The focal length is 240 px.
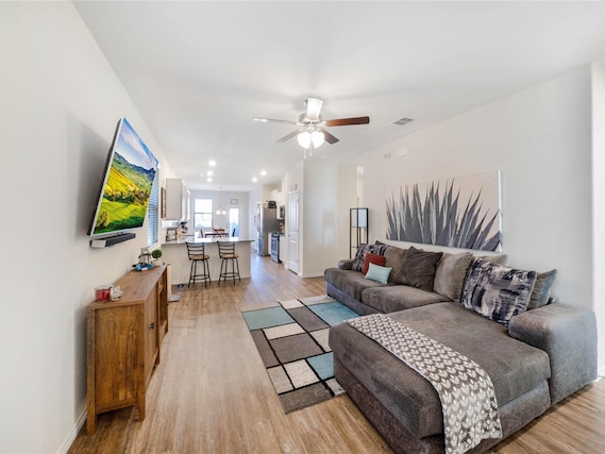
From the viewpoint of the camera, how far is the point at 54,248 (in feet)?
4.70

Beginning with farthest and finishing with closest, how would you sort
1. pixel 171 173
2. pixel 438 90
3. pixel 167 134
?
pixel 171 173 → pixel 167 134 → pixel 438 90

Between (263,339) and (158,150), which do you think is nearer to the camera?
(263,339)

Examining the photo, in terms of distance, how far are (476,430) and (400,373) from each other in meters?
0.47

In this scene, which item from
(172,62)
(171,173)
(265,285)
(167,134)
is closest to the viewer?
(172,62)

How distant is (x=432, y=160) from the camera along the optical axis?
369 centimetres

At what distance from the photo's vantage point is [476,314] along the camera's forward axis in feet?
7.97

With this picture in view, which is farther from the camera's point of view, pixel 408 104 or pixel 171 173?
pixel 171 173

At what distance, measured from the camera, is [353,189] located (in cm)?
644

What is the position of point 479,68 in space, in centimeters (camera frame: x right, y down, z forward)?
(166, -150, 229)

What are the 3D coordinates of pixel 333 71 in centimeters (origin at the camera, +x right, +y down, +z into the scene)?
(29, -148, 231)

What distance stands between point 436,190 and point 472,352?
247cm

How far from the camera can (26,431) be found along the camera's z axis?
118 cm

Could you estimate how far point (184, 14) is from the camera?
1680 mm

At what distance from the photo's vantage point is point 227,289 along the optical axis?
201 inches

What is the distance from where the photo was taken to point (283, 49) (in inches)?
79.7

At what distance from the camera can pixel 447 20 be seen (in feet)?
5.67

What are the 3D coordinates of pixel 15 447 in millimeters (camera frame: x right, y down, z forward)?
(-1305, 1000, 1109)

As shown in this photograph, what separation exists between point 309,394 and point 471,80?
11.1 feet

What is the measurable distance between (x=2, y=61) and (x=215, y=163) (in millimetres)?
5194

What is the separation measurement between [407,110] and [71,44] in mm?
3296

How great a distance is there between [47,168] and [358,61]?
238 cm

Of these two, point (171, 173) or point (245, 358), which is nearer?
point (245, 358)
